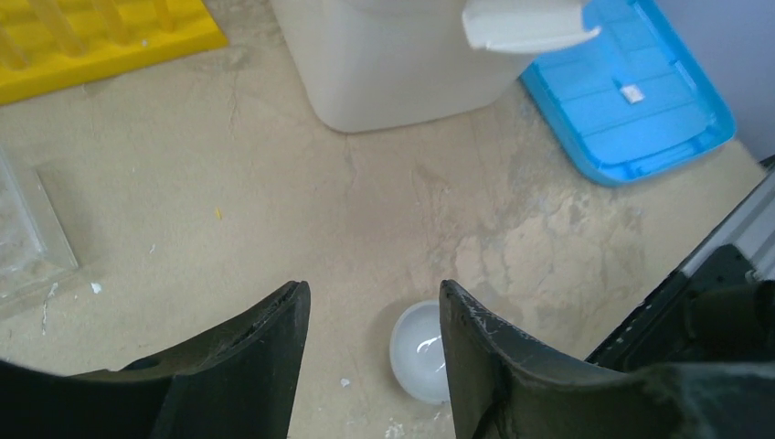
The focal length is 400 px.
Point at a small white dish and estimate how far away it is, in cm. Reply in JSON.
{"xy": [419, 351], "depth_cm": 26.8}
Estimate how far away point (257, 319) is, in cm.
10.1
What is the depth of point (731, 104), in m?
0.491
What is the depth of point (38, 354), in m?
0.220
